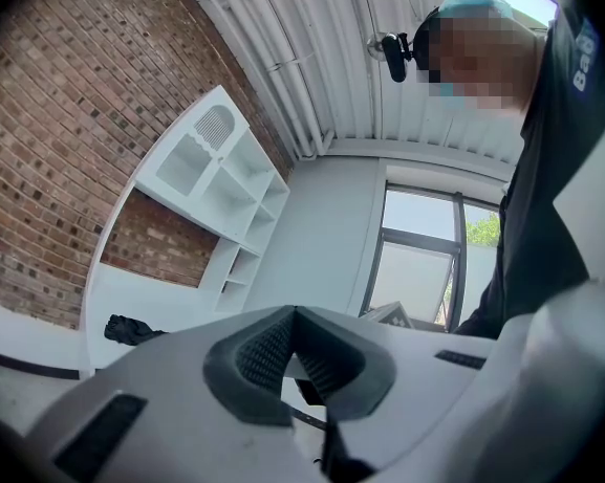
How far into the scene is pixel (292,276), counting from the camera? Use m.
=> ~1.440 meters
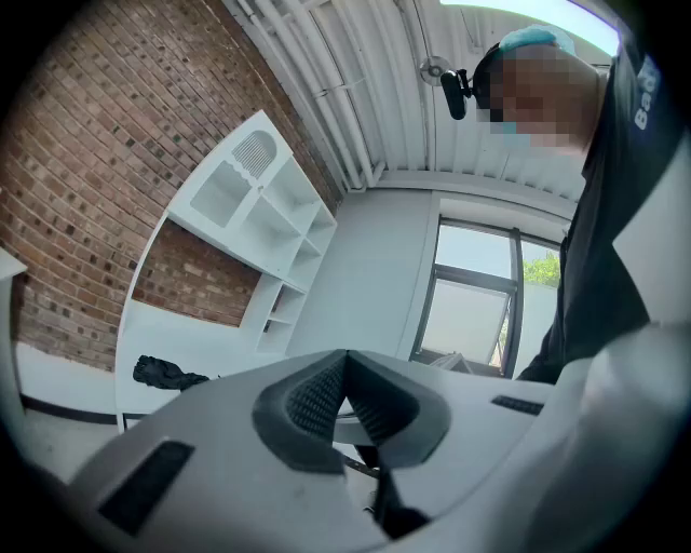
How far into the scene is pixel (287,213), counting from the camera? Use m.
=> ~1.164 meters
